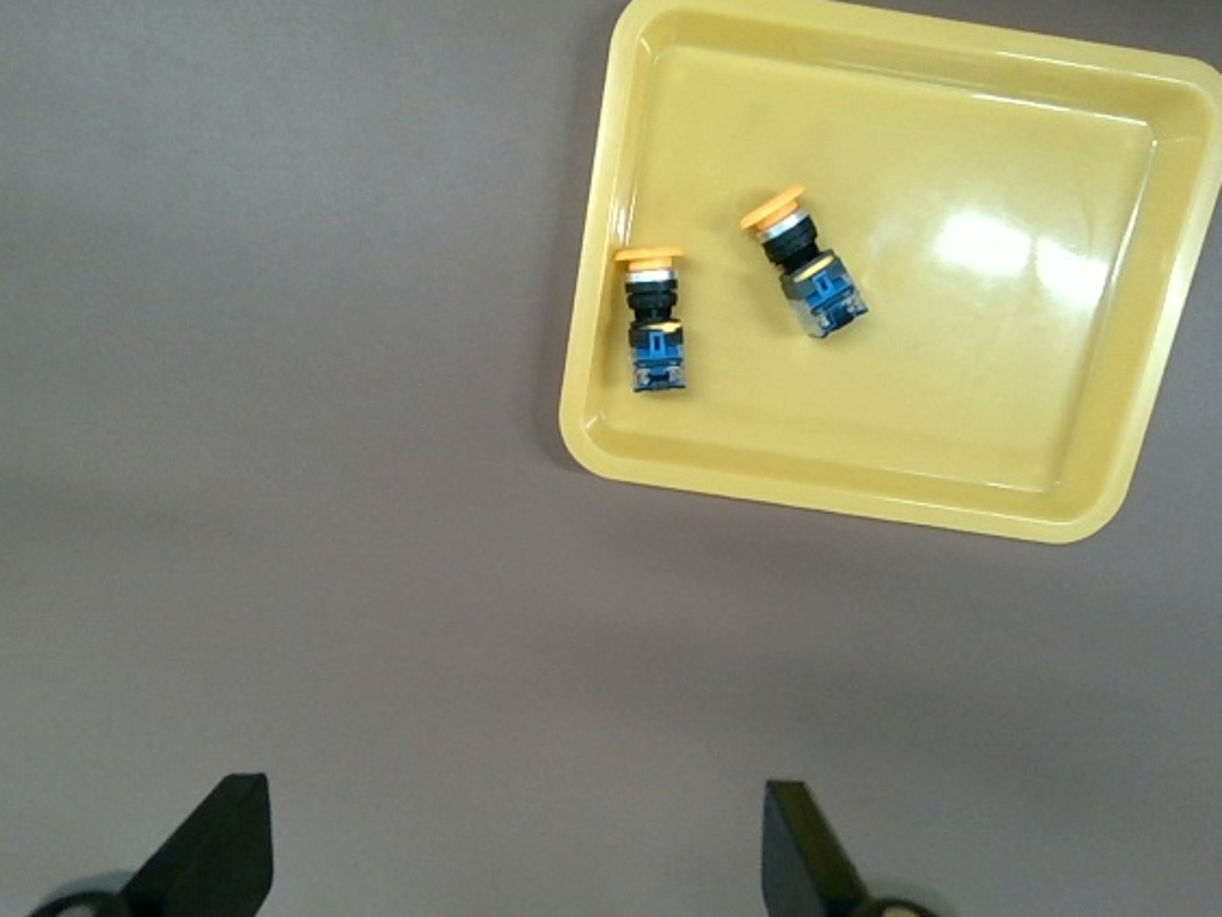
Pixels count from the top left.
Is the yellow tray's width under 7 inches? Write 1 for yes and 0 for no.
0
